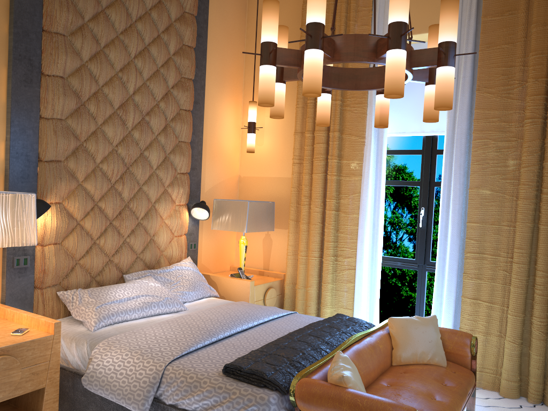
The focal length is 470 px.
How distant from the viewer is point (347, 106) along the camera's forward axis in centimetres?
444

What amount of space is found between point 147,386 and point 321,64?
1.88 metres

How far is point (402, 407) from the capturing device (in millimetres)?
2032

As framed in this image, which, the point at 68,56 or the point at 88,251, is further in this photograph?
the point at 88,251

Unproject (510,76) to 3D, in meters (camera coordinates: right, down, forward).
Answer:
(1.86, -1.10, 3.74)

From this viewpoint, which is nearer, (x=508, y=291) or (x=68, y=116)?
(x=68, y=116)

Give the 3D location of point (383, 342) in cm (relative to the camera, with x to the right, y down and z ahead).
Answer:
(73, 84, 314)

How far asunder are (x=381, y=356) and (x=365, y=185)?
1.78 metres

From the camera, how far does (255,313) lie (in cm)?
354

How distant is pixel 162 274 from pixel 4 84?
1.86 m

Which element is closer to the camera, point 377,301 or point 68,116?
point 68,116

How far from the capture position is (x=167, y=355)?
269 centimetres

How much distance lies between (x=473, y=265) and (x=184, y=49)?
10.3ft

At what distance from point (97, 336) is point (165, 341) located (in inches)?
19.7

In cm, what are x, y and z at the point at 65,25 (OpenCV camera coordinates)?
(-145, -132, 330)

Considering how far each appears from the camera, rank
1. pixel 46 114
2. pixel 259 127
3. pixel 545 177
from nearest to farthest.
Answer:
1. pixel 46 114
2. pixel 545 177
3. pixel 259 127

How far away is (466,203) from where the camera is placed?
13.1 ft

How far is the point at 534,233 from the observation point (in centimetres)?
367

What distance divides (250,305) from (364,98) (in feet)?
7.00

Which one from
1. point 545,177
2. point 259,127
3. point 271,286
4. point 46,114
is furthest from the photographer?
point 259,127

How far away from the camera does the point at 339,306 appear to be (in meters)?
4.53

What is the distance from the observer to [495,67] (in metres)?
3.79

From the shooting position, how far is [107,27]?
141 inches
